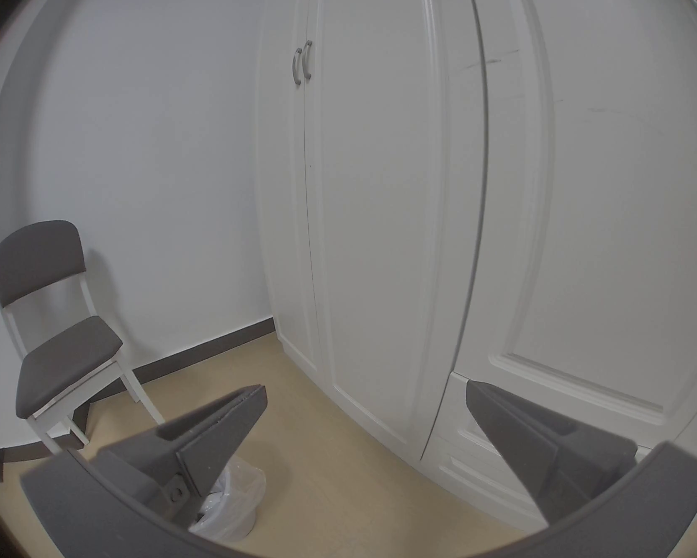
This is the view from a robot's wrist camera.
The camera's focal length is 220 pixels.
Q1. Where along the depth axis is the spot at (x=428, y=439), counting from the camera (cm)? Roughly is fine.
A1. 40 cm

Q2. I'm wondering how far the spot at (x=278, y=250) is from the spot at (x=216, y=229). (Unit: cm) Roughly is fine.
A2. 42 cm

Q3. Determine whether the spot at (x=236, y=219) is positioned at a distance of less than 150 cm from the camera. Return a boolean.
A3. true

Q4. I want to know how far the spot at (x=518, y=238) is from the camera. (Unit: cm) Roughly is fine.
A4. 20 cm

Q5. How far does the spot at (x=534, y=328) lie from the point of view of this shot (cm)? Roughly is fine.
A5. 20 cm

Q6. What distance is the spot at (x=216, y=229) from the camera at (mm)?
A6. 890 mm

